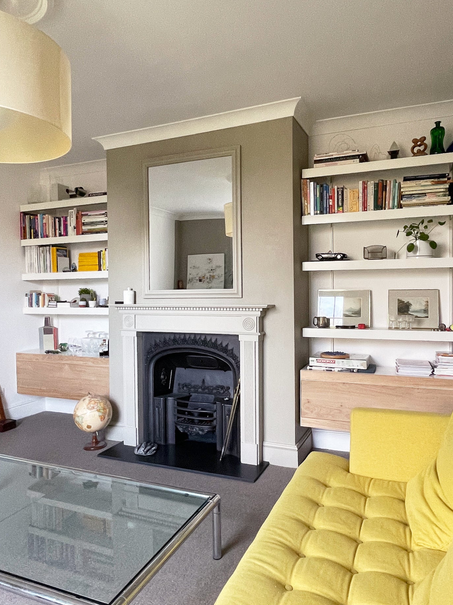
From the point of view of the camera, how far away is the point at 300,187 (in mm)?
3261

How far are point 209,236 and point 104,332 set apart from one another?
169 cm

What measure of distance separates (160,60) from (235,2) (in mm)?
641

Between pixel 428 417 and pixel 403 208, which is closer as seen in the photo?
pixel 428 417

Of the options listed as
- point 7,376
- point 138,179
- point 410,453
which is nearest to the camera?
point 410,453

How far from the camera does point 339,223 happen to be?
3362 millimetres

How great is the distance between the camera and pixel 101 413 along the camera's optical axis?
353cm

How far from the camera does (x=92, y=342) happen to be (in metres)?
4.15

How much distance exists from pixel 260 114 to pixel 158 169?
3.01ft

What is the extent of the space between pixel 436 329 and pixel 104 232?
295 cm

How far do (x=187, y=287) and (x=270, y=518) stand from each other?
2088mm

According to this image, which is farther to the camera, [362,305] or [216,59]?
[362,305]

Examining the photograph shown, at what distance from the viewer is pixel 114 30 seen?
2.23 meters

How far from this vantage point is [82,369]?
4004 millimetres

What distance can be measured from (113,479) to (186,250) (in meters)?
1.85

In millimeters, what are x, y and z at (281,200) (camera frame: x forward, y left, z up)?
(3139, -393, 730)

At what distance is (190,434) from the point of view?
360 cm

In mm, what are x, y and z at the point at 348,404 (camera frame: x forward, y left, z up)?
(2994, -842, -706)

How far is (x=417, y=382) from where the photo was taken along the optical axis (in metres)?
2.82

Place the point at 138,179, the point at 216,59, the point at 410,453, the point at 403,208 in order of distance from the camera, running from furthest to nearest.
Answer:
the point at 138,179, the point at 403,208, the point at 216,59, the point at 410,453

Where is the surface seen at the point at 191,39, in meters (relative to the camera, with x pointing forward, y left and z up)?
(2.32, 0.18, 1.38)

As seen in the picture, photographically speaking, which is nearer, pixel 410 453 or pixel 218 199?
pixel 410 453

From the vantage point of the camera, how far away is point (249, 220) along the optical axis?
3251 mm
